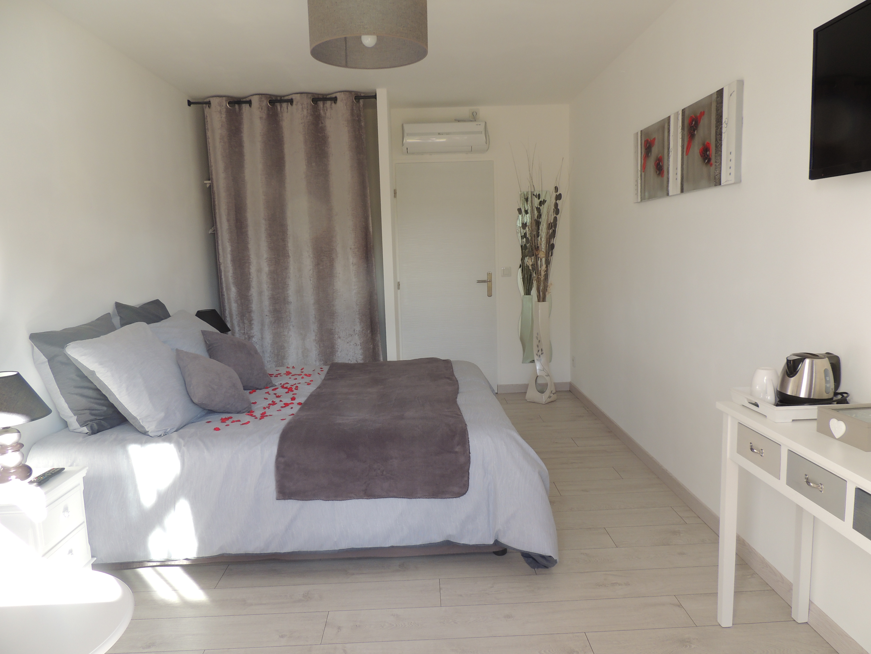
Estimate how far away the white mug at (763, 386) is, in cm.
194.2
